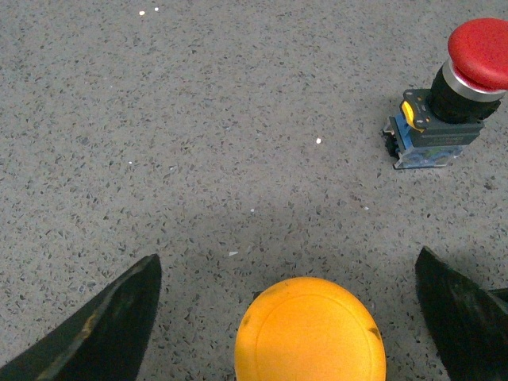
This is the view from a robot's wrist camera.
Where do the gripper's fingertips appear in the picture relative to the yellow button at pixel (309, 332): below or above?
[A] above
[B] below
A
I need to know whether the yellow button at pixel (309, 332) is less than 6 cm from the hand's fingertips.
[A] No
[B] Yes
B
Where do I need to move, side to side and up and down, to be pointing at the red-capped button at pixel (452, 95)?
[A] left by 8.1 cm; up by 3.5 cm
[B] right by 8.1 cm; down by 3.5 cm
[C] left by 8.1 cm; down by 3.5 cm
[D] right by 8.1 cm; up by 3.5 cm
D
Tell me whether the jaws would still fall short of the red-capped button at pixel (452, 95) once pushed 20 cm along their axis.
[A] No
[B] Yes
A
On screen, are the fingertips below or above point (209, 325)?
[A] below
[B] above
B
